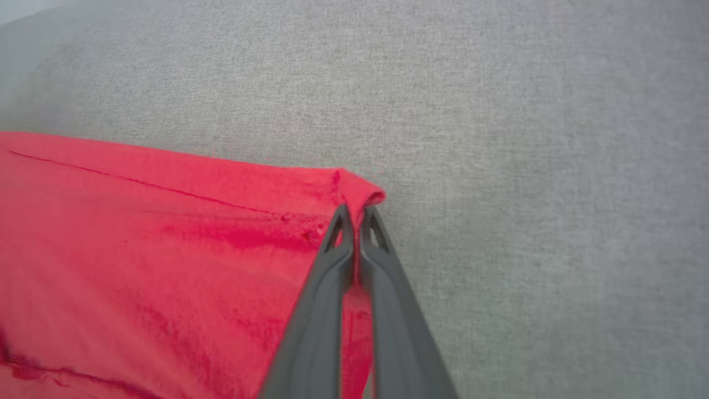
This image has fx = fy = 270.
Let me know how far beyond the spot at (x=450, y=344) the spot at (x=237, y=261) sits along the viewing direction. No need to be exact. Approximately 1 inch
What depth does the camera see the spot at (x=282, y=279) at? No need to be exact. Approximately 6 inches
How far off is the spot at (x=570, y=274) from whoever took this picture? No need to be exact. Approximately 5 inches
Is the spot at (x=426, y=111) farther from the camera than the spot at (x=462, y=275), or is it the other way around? The spot at (x=426, y=111)
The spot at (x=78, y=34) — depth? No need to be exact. Approximately 11 inches
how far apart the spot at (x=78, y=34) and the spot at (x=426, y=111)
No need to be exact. Approximately 16 inches
